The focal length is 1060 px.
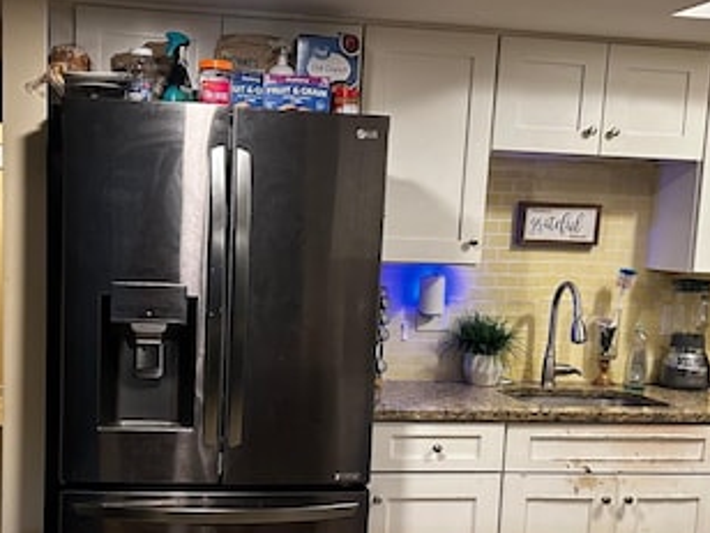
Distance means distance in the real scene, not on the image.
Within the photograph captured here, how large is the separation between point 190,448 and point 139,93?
102 cm

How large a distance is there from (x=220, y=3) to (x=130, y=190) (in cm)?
77

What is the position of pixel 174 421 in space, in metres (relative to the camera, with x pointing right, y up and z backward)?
(-0.53, -0.45, -3.02)

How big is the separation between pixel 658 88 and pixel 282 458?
194 centimetres

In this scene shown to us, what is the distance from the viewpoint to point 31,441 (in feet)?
10.6

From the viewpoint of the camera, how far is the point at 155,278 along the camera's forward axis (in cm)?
294

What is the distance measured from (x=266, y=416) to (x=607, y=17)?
5.44 feet

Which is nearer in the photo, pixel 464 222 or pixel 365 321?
pixel 365 321

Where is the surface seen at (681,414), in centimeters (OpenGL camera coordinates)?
(111, -51, -369)

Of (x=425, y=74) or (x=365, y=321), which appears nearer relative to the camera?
(x=365, y=321)

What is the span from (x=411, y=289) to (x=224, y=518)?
4.50ft

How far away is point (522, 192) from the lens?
4.17 metres

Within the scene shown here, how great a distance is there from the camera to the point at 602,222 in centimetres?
426

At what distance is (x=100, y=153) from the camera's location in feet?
9.49

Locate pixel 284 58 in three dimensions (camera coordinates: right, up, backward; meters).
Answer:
(-0.23, 0.66, -3.50)

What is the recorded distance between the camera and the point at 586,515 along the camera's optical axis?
3664 millimetres

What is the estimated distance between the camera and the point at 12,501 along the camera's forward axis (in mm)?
3218

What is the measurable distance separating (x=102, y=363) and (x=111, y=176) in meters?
0.52

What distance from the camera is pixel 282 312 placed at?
3038 mm

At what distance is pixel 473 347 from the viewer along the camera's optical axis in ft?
13.2

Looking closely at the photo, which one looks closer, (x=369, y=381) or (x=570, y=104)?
(x=369, y=381)
